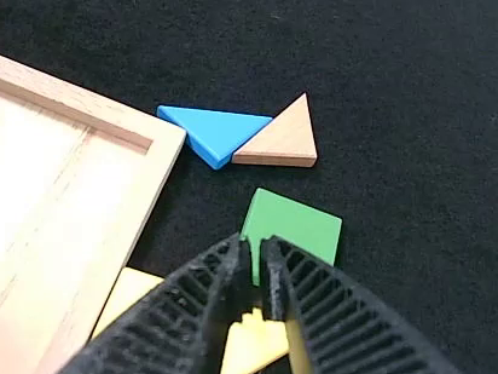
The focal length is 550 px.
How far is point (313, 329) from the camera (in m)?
0.101
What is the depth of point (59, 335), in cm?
16.5
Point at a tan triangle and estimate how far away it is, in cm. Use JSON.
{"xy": [285, 138], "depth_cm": 21.6}
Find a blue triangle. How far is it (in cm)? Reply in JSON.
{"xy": [216, 131], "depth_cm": 20.9}
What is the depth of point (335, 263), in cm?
20.3
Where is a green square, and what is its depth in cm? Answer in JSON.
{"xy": [296, 226], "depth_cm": 19.6}
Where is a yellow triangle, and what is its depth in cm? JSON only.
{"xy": [242, 350], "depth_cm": 17.7}
